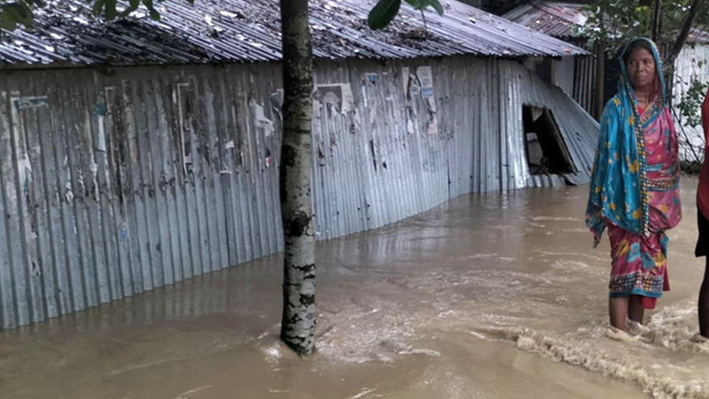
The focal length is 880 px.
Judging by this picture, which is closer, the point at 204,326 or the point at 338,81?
the point at 204,326

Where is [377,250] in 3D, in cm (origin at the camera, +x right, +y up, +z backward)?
(21, -47, -812)

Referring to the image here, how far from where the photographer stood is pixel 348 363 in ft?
16.5

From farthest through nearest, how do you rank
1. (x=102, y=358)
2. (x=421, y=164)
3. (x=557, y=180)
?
(x=557, y=180), (x=421, y=164), (x=102, y=358)

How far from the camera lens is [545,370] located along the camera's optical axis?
4.86 metres

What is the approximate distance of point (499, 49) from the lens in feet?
33.3

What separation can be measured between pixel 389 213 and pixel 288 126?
4704 millimetres

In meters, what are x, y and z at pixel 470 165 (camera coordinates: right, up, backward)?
(1.48, 0.43, -11.06)

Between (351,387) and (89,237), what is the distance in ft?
7.63

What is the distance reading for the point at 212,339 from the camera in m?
5.56

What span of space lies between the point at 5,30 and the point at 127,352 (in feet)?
6.70

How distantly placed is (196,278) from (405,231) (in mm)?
2726

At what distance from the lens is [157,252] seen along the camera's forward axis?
659 centimetres

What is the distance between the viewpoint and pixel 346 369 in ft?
16.2

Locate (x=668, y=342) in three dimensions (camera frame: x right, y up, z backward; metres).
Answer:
(1.80, -0.82, -4.97)

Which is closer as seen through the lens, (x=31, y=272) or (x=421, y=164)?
(x=31, y=272)

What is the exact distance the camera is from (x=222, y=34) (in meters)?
7.10

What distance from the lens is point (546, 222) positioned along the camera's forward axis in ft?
31.4

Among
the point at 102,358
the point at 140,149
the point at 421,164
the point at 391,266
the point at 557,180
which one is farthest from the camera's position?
the point at 557,180

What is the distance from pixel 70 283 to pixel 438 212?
4.98 metres

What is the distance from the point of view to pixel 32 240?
566cm

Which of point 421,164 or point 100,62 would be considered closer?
point 100,62

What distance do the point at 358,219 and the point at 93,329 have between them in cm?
352
